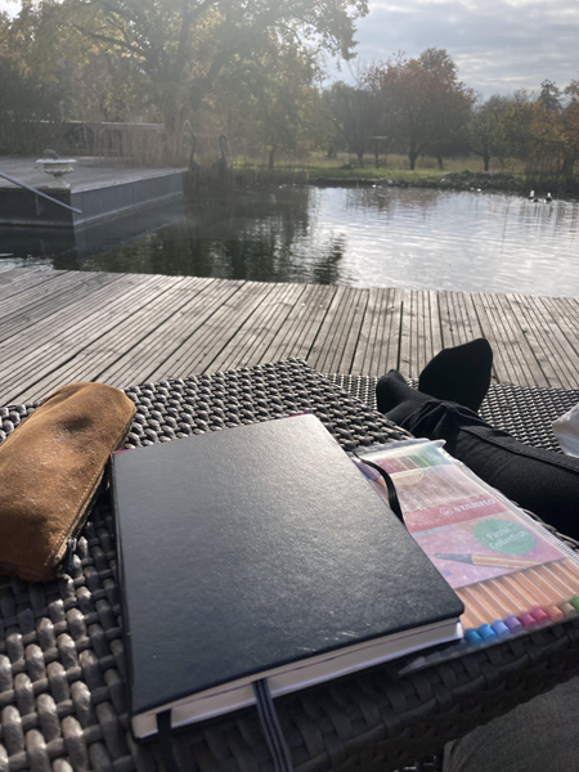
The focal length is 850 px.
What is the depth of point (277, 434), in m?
0.54
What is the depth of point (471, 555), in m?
0.45
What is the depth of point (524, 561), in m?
0.45
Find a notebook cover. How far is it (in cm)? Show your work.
Location: (256, 557)
Endpoints: (120, 568), (418, 547)
Span in the image = √((418 - 120)² + (568 - 547)²) = 299 px
Actual span ≈ 14.8 cm
Distance = focal length · actual span / span in the image = 850 · 14.8 / 299 = 42.1 cm
